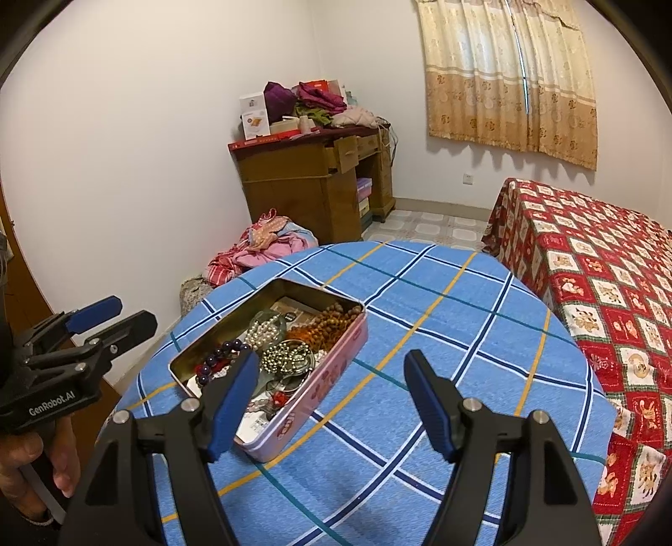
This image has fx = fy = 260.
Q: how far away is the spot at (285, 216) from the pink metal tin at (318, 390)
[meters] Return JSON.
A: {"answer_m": 1.26}
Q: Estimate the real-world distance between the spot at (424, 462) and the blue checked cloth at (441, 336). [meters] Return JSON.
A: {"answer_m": 0.15}
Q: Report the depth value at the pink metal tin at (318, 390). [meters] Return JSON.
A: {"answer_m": 0.23}
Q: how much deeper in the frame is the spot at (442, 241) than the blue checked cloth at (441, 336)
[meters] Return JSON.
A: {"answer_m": 1.39}
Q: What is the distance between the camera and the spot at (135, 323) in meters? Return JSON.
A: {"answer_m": 0.12}
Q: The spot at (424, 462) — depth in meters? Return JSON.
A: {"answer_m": 0.17}
